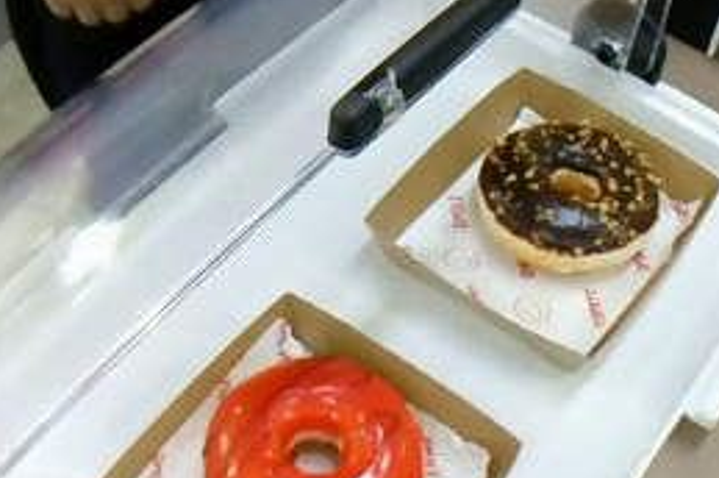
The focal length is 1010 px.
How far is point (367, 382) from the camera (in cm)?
42.7
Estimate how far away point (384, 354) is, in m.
0.441
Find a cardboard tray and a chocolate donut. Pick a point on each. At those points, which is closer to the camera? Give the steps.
Cardboard tray: pixel (315, 326), depth ~ 44.9 cm
Chocolate donut: pixel (567, 193), depth ~ 50.6 cm
Compare the depths: 44.9 < 50.6
Closer: cardboard tray
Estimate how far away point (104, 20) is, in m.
0.690
